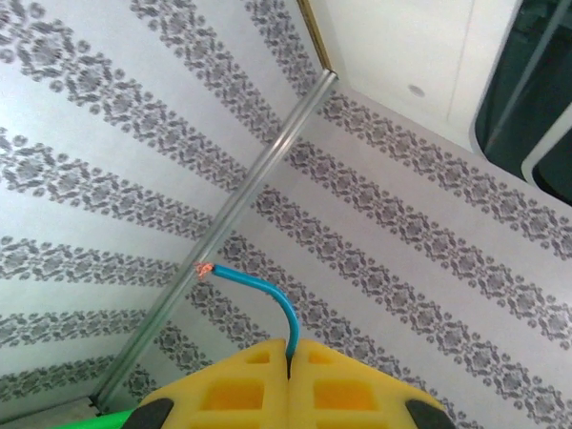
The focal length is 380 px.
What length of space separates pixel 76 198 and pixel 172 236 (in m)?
0.260

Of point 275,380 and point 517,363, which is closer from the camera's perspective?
point 275,380

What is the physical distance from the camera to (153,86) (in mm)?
545

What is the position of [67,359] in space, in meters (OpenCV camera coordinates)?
(-0.441, 0.293, 0.742)

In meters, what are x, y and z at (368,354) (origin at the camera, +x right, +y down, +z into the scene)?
(0.166, 0.281, 0.748)

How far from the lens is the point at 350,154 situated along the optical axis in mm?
834

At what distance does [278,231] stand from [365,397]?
783 millimetres

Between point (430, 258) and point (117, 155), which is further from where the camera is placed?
point (430, 258)

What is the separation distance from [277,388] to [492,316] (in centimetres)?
75.5

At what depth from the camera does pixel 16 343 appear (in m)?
0.612

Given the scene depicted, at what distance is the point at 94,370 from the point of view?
840 millimetres

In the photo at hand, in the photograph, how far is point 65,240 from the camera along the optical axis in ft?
1.883

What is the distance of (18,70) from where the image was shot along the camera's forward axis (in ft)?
1.305

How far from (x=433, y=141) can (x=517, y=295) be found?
33.9cm

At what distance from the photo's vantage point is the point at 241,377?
0.071 metres

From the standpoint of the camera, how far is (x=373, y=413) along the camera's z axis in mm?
59

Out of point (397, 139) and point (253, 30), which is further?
point (397, 139)
